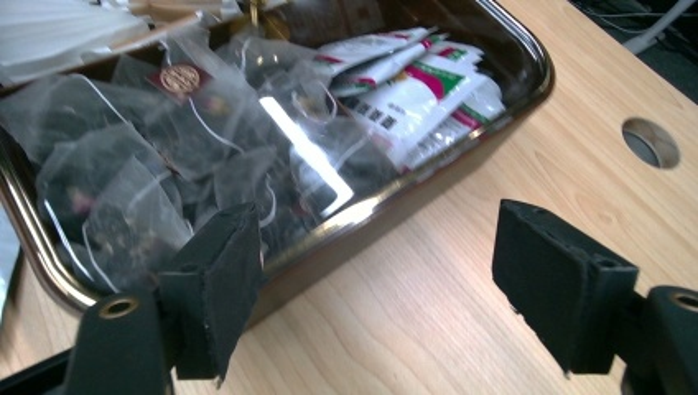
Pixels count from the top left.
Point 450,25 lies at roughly 24.5 cm from the camera.
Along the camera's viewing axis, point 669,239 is 24.3 cm out.
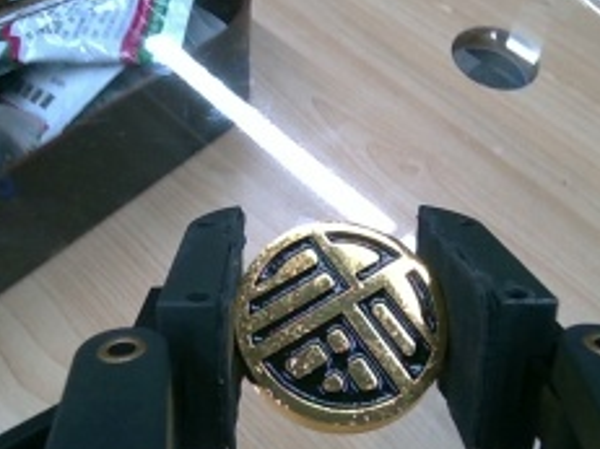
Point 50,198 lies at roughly 21.4 cm from the camera.
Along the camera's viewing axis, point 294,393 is 8.4 cm out.
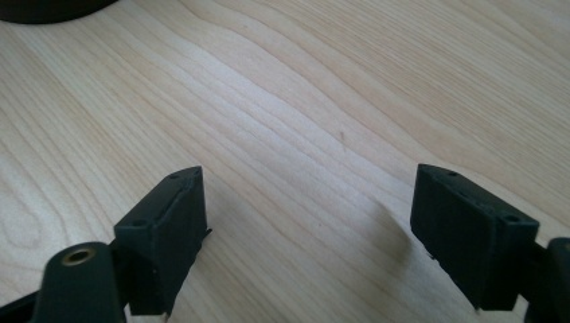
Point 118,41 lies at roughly 13.9 cm from the camera.
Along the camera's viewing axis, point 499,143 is 12.9 cm out.
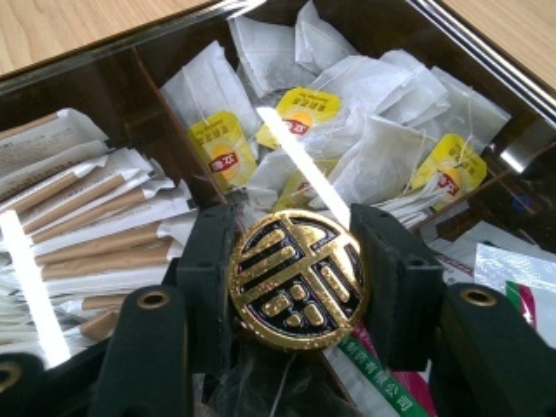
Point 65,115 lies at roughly 14.4 cm from the camera.
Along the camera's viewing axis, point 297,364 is 10.6 cm out.
